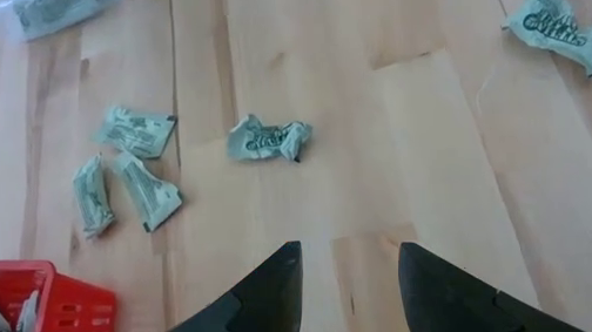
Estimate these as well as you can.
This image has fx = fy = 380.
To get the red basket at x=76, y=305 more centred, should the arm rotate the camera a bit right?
No
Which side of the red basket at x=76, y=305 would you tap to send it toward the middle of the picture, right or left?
Left
